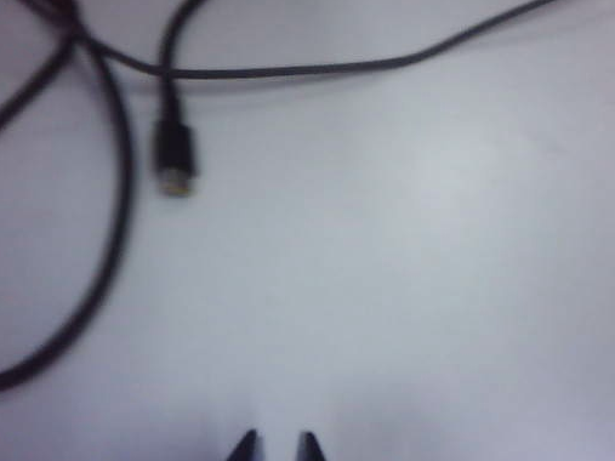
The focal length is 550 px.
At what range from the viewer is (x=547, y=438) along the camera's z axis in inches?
5.33

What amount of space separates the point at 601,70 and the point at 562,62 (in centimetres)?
1.4

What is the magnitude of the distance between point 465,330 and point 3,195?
14.1cm

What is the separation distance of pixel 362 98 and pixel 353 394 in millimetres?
98

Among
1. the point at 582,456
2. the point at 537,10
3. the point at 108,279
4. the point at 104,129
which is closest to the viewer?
the point at 582,456

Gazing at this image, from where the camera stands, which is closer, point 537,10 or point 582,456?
point 582,456

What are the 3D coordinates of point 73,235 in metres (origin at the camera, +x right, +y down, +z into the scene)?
(-0.067, 0.002, 0.163)

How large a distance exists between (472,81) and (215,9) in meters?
0.099

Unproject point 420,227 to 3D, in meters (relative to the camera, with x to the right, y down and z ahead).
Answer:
(0.034, -0.001, 0.163)

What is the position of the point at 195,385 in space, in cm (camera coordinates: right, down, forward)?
(-2.8, 3.9, 14.3)

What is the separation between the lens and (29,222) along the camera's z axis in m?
0.166

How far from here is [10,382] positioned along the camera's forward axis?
0.142 m

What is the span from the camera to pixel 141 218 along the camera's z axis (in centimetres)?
16.6

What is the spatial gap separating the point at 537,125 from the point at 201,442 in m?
0.140

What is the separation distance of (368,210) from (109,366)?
8.3 centimetres

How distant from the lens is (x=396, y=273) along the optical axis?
0.156m

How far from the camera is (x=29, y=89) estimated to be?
0.614 feet

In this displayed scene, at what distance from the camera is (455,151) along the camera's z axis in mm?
175

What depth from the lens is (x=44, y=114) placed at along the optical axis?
18.5 cm

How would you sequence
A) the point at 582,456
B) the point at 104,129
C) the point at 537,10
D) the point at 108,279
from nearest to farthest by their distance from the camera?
the point at 582,456, the point at 108,279, the point at 104,129, the point at 537,10

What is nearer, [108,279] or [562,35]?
[108,279]

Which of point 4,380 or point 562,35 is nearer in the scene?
point 4,380

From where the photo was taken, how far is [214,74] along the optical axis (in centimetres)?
18.3
